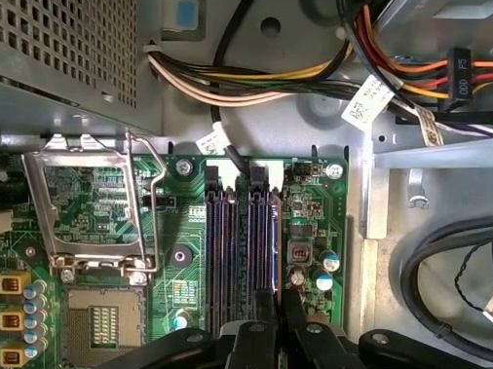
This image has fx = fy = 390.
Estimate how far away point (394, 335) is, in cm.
11.1
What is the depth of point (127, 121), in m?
0.145
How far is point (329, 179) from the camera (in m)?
0.187
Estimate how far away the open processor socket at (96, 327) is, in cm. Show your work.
Actual size ≈ 4.1 cm
Edges: (62, 327), (143, 327)
Apparent size = 143 - 62 = 81 px
Distance = focal length · actual size / apparent size = 390 · 4.1 / 81 = 19.7 cm
